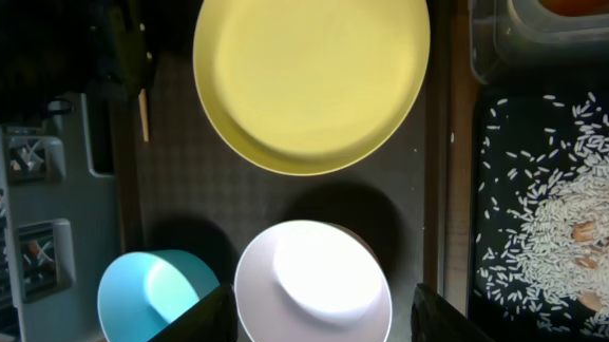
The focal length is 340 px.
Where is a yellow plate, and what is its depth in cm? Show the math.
Position in the image: (309, 64)
Endpoints: (197, 87), (419, 87)
Size in the image = 419 - 197 = 222 px
True size ≈ 17.6 cm
Depth = focal length × true size / size in the image = 340 × 17.6 / 222 = 27.0 cm
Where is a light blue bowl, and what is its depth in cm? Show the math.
Position in the image: (155, 283)
Endpoints: (101, 324), (190, 254)
Size in the image = √((190 - 101)² + (324 - 254)²) = 113 px
True size ≈ 10.5 cm
Depth = focal length × true size / size in the image = 340 × 10.5 / 113 = 31.6 cm
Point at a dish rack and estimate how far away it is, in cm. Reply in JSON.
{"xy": [52, 235], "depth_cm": 28.8}
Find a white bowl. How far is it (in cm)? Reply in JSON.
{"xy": [309, 281], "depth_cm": 29.2}
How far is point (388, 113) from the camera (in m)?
0.253
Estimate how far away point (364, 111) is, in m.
0.261
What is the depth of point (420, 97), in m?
0.250
